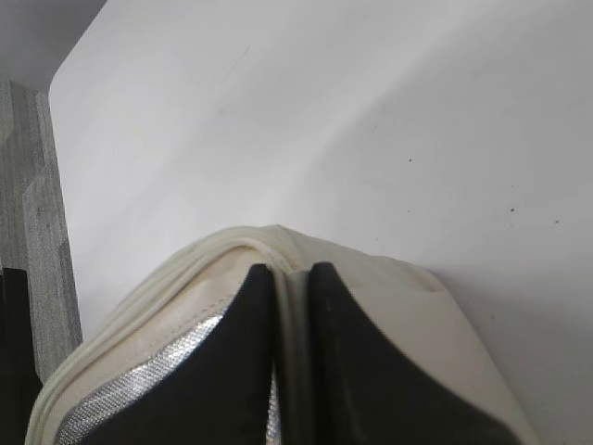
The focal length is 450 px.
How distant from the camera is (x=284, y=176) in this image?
0.27 metres

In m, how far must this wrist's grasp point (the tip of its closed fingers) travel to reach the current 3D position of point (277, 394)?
0.03

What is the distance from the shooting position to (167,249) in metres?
0.33

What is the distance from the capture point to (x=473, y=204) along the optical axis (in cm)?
19.8

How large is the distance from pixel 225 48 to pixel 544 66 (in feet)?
0.72

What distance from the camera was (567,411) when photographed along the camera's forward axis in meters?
0.16

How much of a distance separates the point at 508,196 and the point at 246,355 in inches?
5.93

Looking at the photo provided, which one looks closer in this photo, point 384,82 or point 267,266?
point 267,266

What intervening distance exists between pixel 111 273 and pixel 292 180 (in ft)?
0.64

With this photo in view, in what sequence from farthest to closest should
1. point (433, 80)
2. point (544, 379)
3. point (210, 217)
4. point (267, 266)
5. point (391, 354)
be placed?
point (210, 217), point (433, 80), point (544, 379), point (267, 266), point (391, 354)

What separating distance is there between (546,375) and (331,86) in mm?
177

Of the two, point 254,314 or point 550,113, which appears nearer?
point 254,314

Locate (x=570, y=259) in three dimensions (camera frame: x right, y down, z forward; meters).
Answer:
(0.102, 0.020, 0.171)

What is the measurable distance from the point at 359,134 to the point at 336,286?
0.15 m

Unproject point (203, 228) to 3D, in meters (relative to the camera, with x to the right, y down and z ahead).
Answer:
(-0.065, 0.016, 0.310)

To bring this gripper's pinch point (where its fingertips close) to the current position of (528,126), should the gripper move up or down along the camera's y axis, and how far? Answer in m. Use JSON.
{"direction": "up", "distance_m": 0.058}

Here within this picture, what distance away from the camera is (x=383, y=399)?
64 millimetres

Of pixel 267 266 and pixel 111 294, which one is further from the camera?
pixel 111 294

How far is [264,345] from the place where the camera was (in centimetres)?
8.4

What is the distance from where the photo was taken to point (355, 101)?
25.0cm

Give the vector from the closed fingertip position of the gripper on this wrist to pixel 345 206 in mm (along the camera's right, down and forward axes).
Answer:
(26, -25, 119)

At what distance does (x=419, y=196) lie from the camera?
0.21 metres

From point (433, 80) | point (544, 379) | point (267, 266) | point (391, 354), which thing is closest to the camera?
point (391, 354)

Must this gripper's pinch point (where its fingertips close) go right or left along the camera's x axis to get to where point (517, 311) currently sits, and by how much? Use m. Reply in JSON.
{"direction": "right", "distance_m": 0.087}

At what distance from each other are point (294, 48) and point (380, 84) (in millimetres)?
76

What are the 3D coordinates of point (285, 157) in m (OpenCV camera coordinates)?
(-0.008, -0.029, 0.275)

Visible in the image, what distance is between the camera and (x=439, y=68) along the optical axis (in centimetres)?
22.2
